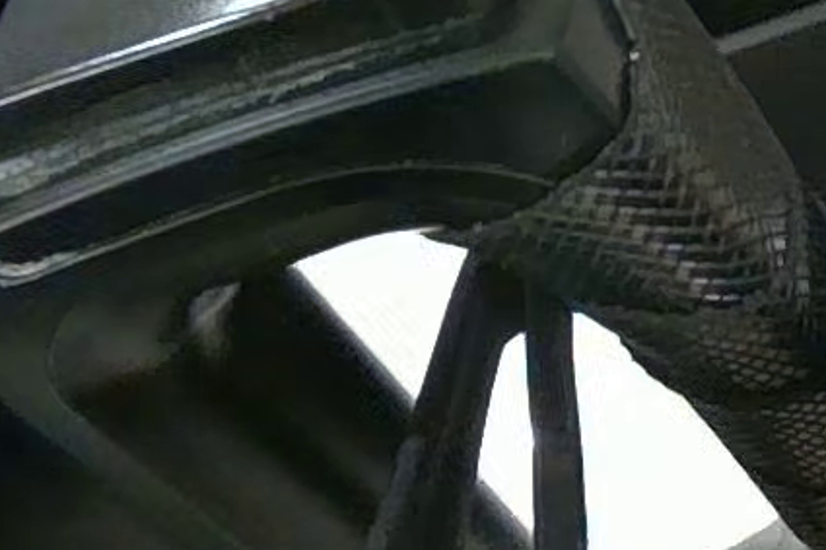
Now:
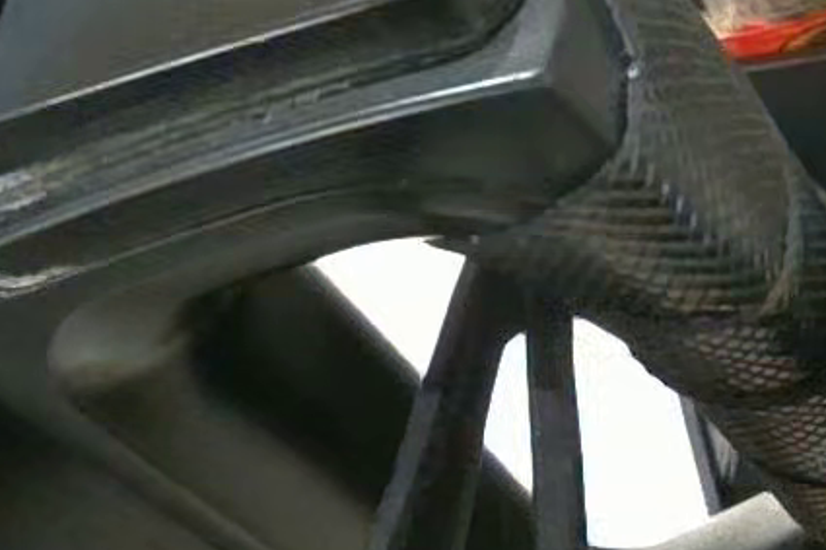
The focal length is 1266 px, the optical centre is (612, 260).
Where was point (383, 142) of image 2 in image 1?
on the gripper
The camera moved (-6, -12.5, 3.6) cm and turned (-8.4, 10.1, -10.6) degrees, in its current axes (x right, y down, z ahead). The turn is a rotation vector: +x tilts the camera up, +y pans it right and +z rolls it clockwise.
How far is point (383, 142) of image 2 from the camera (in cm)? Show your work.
Match in image 1: it moves with the camera, so can't triangulate
Estimated depth ~ 8.0 cm
